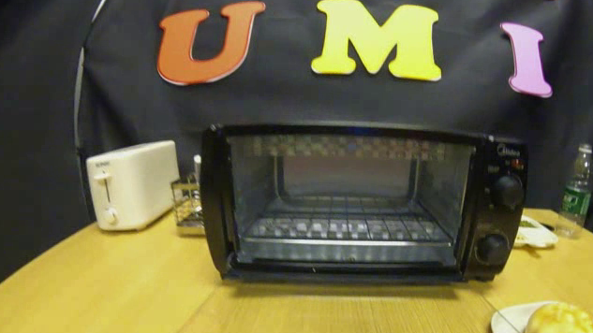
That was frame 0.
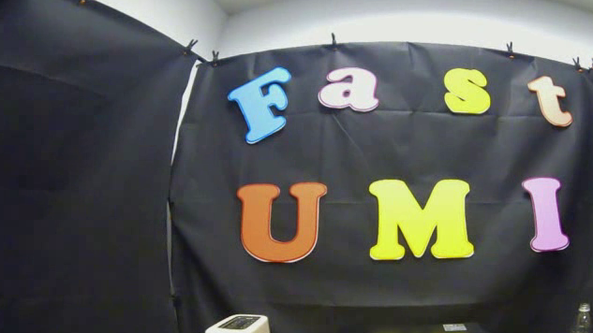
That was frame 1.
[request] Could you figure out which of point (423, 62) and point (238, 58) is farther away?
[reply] point (238, 58)
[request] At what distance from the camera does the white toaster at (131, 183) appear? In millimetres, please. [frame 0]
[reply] 464
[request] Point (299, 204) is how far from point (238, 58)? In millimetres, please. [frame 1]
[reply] 789
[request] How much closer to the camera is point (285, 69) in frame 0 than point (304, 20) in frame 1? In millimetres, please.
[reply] 787
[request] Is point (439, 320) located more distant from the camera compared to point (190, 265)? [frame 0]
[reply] no
